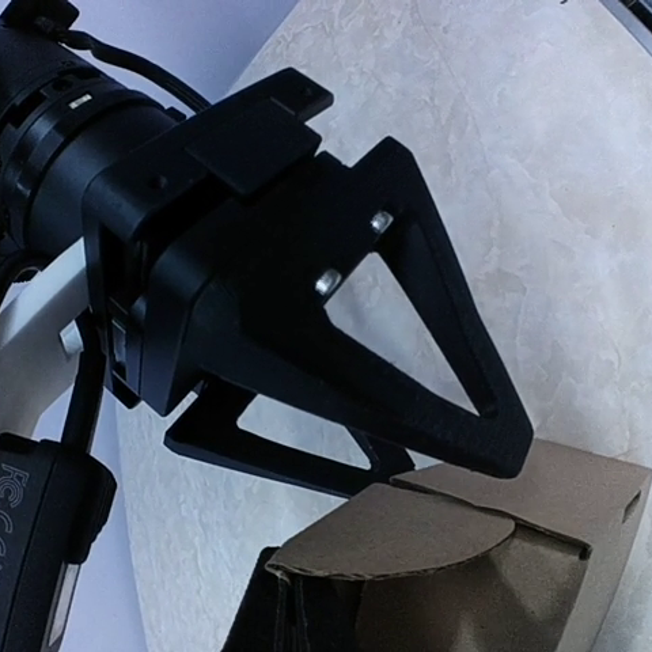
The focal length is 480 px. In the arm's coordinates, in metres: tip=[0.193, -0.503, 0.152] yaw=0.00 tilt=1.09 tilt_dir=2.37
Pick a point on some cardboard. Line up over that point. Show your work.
Cardboard: at (451, 560)
Where the gripper would land: (559, 478)
Offset right in the picture ≈ 0.023 m (as if seen from straight overhead; perspective puts the point's pixel left of the landing spot)
Offset up in the picture ≈ -0.001 m
Picture right, in the arm's axes = (cos(yaw), sin(yaw)) = (cos(0.00), sin(0.00)) = (1.000, 0.000)
Picture up, in the arm's axes = (-sin(yaw), cos(yaw)) = (0.000, 1.000)
Move = offset right × picture right + offset up × picture up = 0.023 × (1.000, 0.000) + (-0.001) × (0.000, 1.000) = (0.023, -0.001) m
Target = tip + move = (0.193, -0.503) + (0.023, -0.001) = (0.216, -0.504) m
Distance to move = √(0.023² + (-0.001)²) = 0.023 m
Lined up to begin with (within 0.02 m)? 0.023 ≥ 0.02, so no
